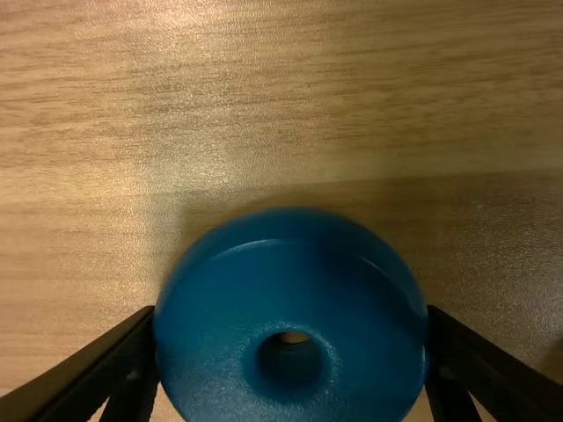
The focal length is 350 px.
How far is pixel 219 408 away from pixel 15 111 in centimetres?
8.5

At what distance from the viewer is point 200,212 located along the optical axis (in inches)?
3.45

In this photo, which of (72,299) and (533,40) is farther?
(72,299)

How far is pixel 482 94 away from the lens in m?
0.077

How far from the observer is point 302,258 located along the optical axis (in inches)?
2.77

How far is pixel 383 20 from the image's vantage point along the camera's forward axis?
73mm

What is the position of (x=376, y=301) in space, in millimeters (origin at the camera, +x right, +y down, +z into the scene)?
(19, 19, 71)

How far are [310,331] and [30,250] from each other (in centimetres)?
7.9

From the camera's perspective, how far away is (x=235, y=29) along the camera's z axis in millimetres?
75

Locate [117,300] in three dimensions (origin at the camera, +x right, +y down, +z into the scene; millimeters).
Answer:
(-47, 26, 96)

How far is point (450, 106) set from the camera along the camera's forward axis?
7.8 cm

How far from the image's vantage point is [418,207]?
0.085 m

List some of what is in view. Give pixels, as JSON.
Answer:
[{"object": "dark blue ring", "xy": [291, 291]}]

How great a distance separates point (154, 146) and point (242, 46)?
31 millimetres

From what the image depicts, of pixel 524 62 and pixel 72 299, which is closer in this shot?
pixel 524 62

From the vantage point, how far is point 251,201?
8.6 centimetres

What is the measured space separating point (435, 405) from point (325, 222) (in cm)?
4.5
